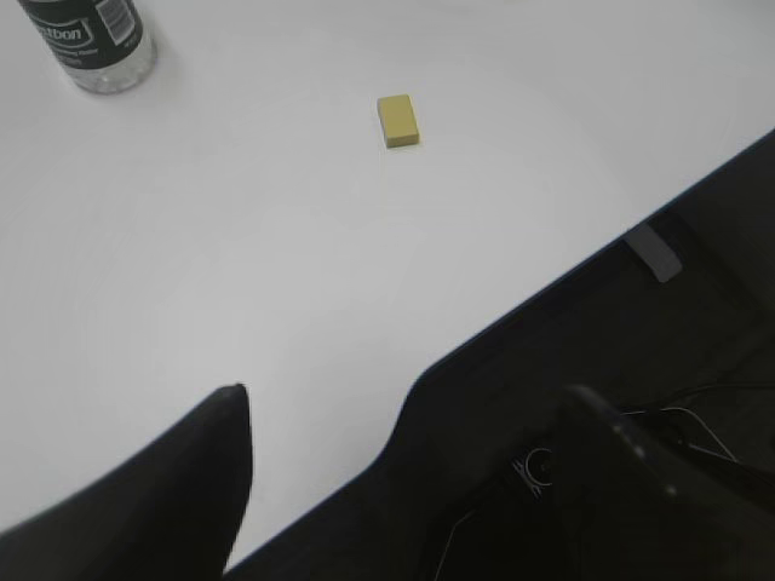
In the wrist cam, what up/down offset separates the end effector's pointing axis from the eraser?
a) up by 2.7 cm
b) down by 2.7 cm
a)

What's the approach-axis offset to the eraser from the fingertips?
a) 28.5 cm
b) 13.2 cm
a)

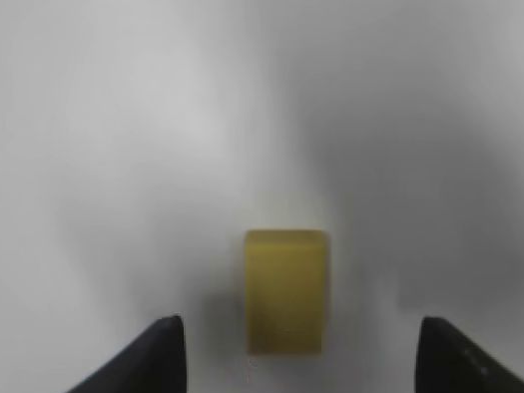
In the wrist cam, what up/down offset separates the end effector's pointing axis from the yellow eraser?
Up by 1.3 cm.

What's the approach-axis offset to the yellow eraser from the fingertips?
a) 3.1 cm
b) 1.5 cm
b)

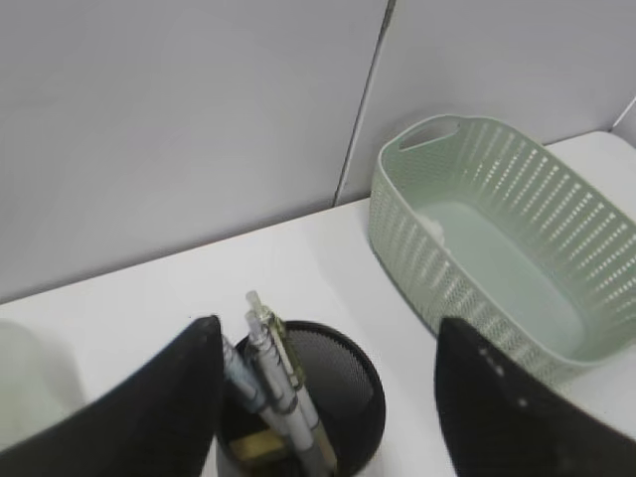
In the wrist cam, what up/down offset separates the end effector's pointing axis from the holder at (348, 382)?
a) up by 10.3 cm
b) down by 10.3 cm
b)

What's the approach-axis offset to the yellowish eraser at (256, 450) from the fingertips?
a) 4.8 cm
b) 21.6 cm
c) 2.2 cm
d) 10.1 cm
d)

